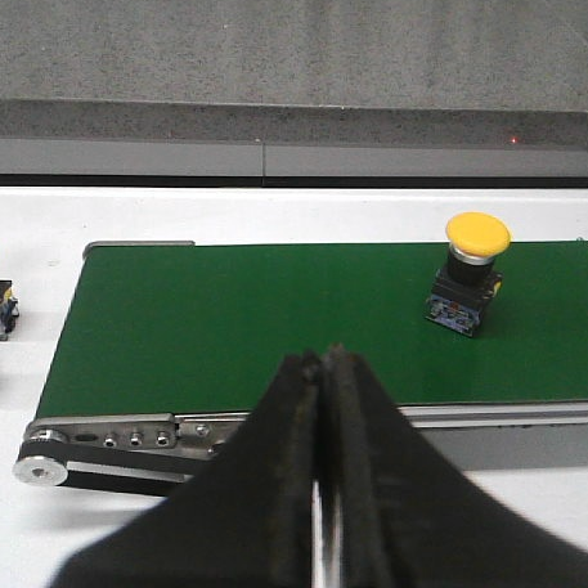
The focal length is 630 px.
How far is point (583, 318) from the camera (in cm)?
43.3
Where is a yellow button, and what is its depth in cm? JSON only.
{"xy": [477, 234], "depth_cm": 38.8}
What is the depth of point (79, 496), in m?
0.392
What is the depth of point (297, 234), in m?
0.597
